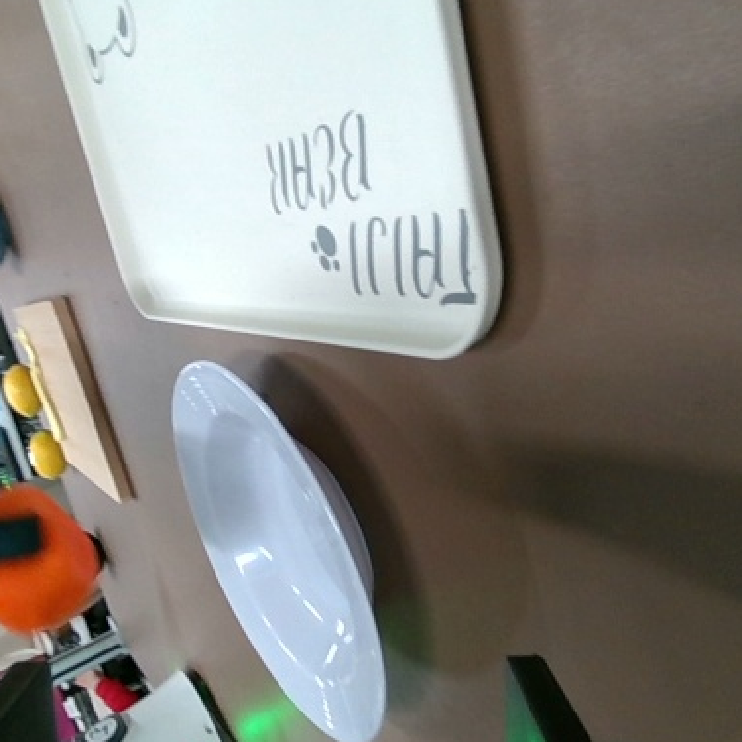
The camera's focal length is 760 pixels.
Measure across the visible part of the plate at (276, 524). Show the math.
Real size ~ 20.3 cm
Edges: (193, 363), (377, 731)
Size in the image = sqrt((377 - 193)**2 + (731 - 363)**2) = 411 px
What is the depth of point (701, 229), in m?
0.175
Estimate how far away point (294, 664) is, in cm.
45.5
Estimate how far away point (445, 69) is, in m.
0.217
